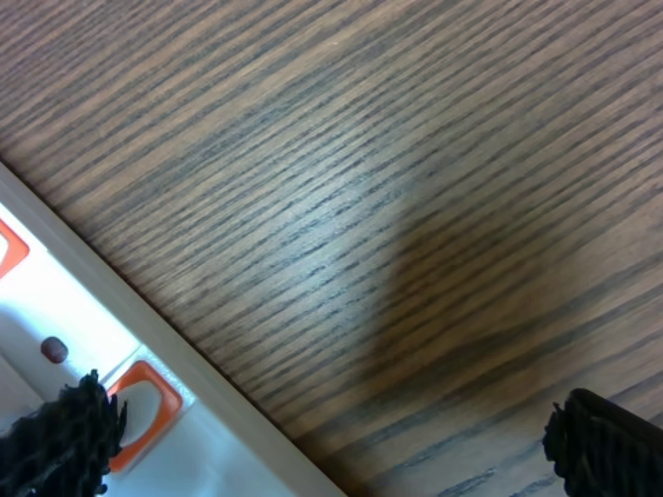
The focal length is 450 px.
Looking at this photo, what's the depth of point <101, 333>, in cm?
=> 10.9 centimeters
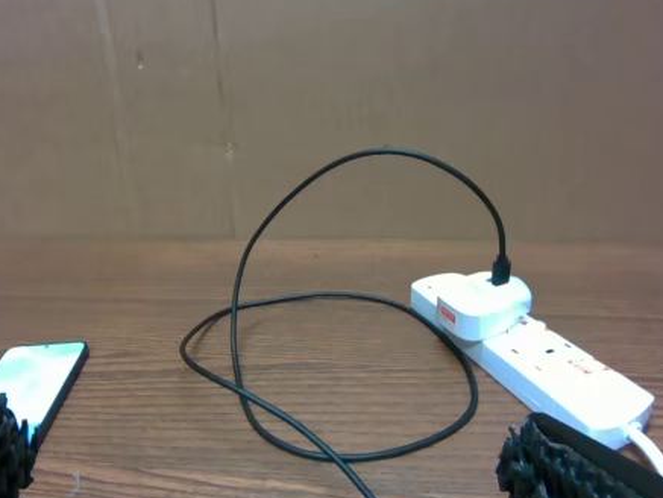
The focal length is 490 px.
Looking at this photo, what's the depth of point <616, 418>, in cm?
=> 31.7 centimeters
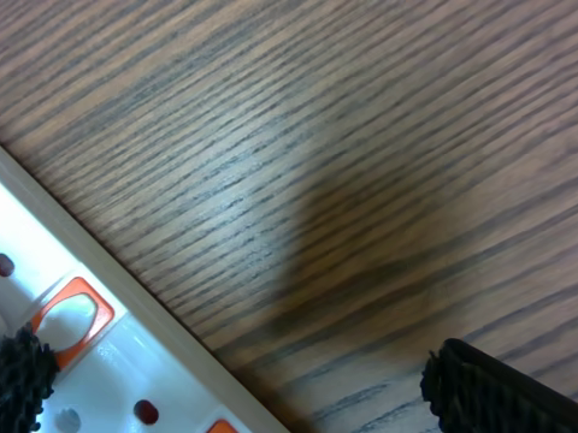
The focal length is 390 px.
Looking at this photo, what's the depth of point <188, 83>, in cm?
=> 11.7 centimeters
